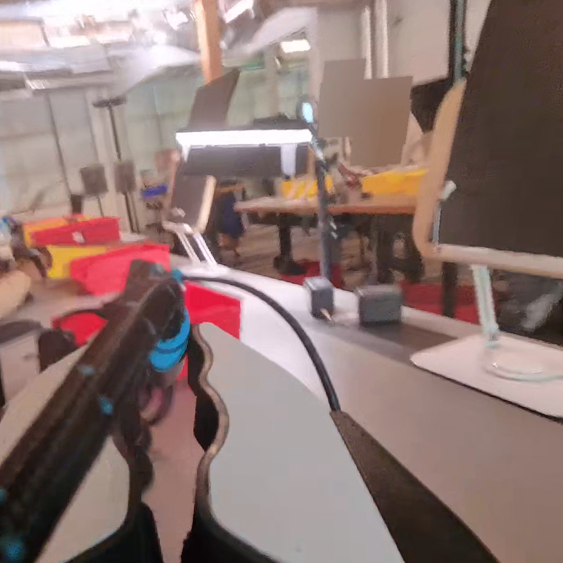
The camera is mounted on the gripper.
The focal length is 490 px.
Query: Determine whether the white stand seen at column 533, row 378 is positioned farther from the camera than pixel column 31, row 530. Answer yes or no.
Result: yes
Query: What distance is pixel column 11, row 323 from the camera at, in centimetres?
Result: 111.8 centimetres
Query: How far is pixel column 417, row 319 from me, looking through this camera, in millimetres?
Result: 958 millimetres
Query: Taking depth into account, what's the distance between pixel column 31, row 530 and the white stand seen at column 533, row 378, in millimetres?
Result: 727 millimetres
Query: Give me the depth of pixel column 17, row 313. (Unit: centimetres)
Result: 132.5 centimetres
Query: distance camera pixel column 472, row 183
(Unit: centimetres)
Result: 73.8 centimetres
